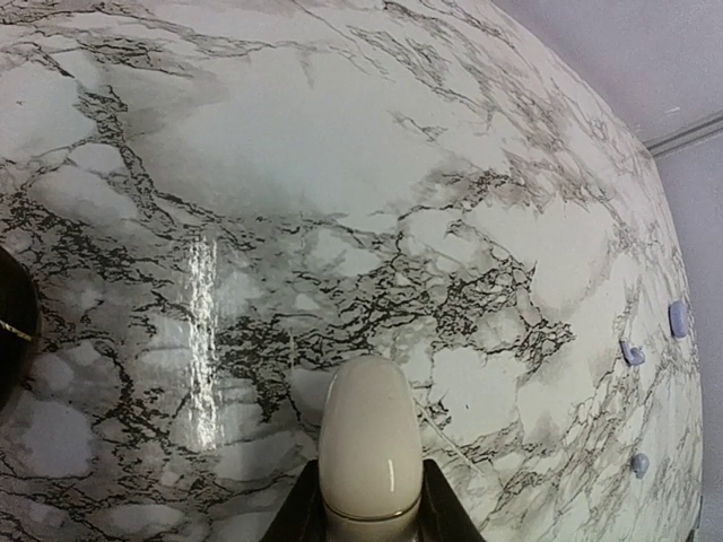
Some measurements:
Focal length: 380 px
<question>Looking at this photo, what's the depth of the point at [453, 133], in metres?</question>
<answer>0.188 m</answer>
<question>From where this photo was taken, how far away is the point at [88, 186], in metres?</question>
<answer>0.089 m</answer>
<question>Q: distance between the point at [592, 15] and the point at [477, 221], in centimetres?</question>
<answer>39.2 cm</answer>
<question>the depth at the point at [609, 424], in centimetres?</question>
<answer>22.6 cm</answer>
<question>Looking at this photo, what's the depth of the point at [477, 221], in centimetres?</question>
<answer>18.1 cm</answer>
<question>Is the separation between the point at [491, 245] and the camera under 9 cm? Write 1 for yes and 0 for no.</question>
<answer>0</answer>
